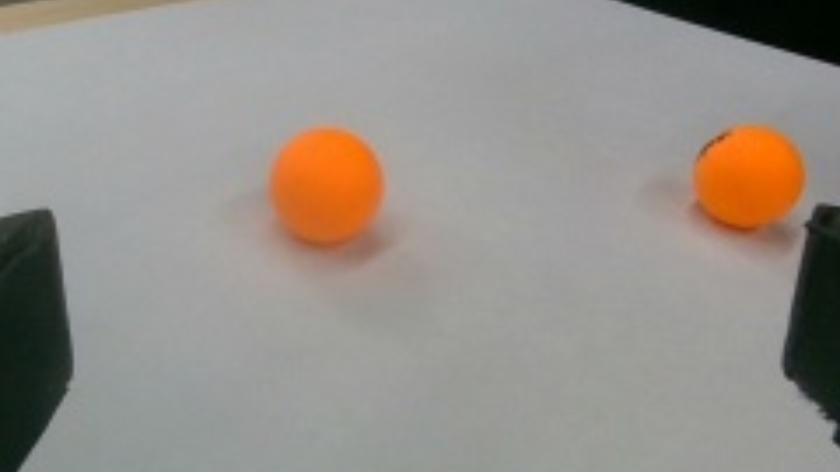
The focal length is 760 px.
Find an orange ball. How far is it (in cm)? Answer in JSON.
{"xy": [327, 183], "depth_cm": 25.1}
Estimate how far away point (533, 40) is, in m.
0.481
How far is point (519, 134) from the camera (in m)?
0.363
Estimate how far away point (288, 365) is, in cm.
21.9
